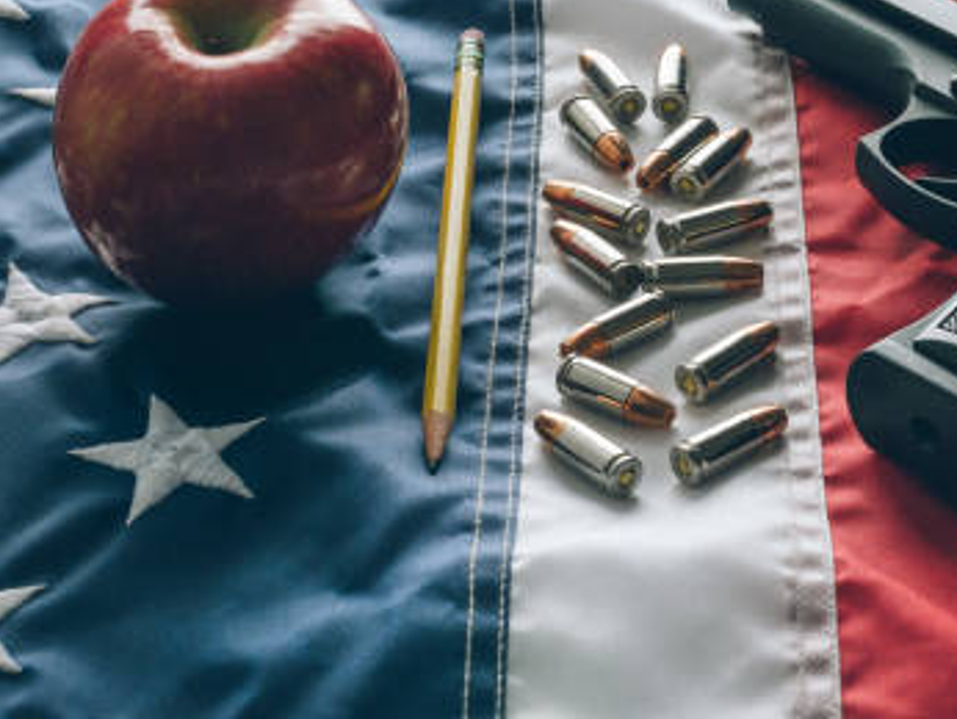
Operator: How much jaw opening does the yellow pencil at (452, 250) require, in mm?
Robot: 7 millimetres wide.
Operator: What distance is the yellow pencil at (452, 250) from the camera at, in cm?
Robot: It's 53.4 centimetres away.
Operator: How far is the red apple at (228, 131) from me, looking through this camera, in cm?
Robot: 47.6 centimetres or so.
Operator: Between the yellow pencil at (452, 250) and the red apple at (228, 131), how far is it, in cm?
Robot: Approximately 7.7 centimetres.
